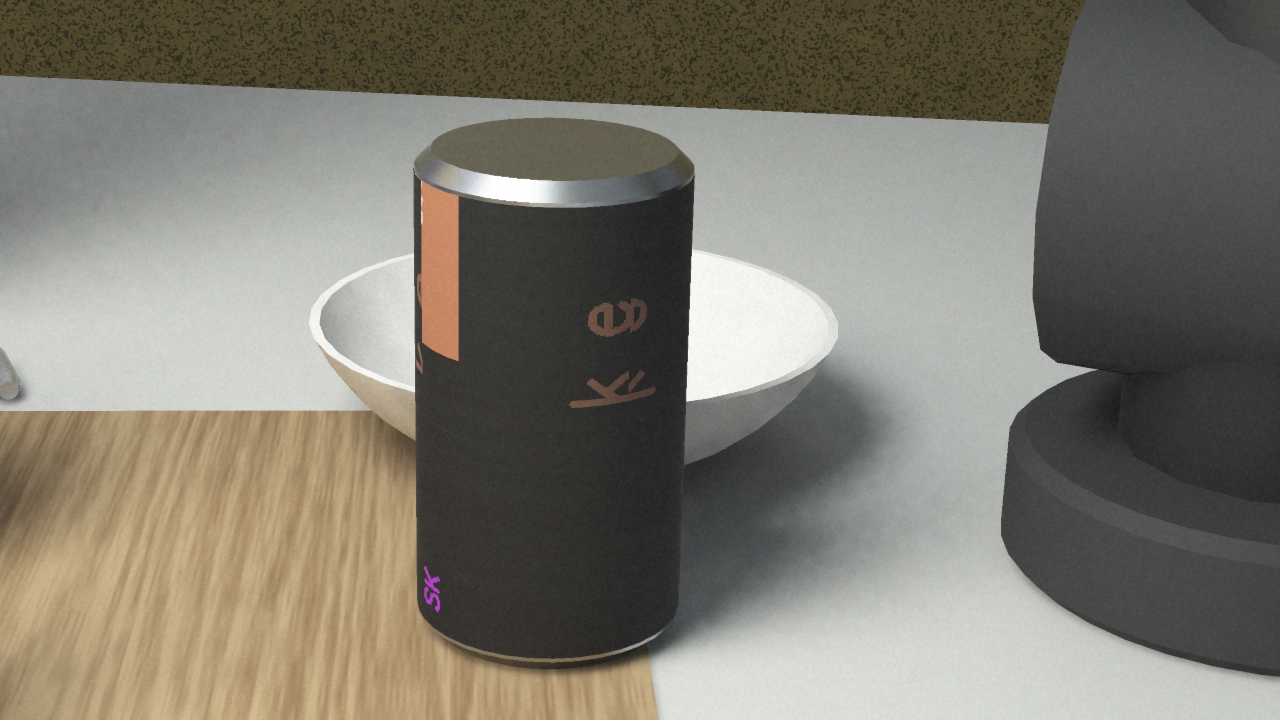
The spot at pixel column 976, row 37 is further than the spot at pixel column 546, row 340 by how much?
Answer: 266.8 cm
I need to know: is the can seen at column 550, row 387 nearer the camera than the spot at pixel column 231, row 392 is? Reply YES or NO.
Answer: YES
distance from the spot at pixel column 425, row 58 to the can seen at column 550, row 387?
Answer: 275.3 cm
whether the spot at pixel column 1032, row 211 is farther from the viewer than the spot at pixel column 565, row 454
Reply YES or NO.
Answer: YES
closest to cam between the spot at pixel column 1071, row 517 and the spot at pixel column 425, row 58?
Answer: the spot at pixel column 1071, row 517
